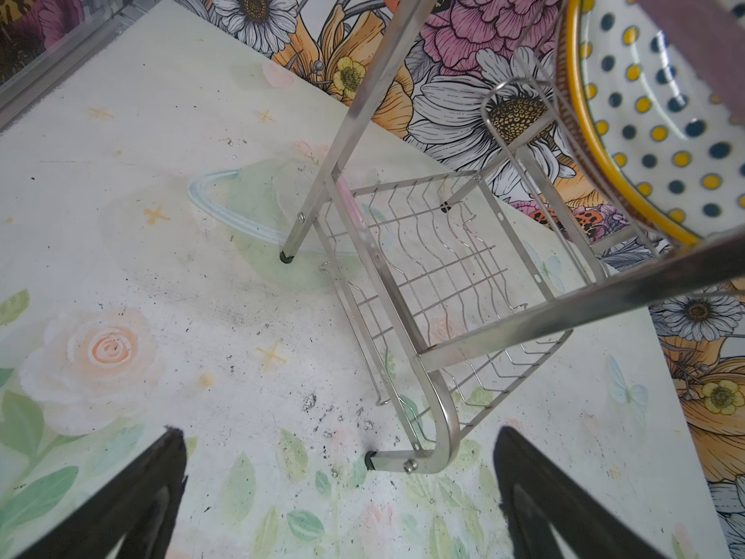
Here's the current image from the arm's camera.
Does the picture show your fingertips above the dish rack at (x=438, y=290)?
no
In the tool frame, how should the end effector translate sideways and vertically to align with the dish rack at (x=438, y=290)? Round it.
right 0.15 meters and down 0.15 meters
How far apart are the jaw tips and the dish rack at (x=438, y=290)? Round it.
~0.40 meters
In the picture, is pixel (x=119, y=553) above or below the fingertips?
below
